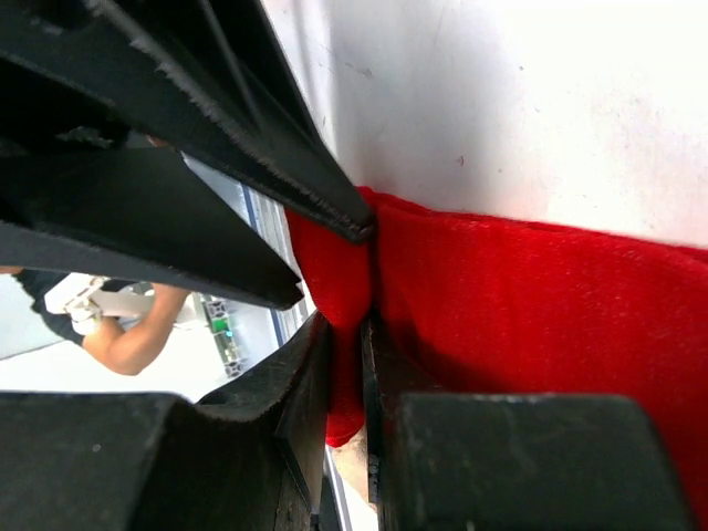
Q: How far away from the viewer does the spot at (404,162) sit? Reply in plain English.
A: Looking through the camera, the spot at (404,162) is about 0.124 metres away.
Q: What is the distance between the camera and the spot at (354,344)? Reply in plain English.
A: Measured from the camera, the spot at (354,344) is 0.134 metres away.
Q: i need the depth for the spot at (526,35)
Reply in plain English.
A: The estimated depth of the spot at (526,35) from the camera is 0.077 metres.
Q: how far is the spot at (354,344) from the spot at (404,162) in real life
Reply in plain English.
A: The spot at (404,162) and the spot at (354,344) are 0.057 metres apart.
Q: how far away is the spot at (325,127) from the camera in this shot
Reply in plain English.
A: From where the picture was taken, the spot at (325,127) is about 0.168 metres away.
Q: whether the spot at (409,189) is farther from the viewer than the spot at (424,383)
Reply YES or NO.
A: YES
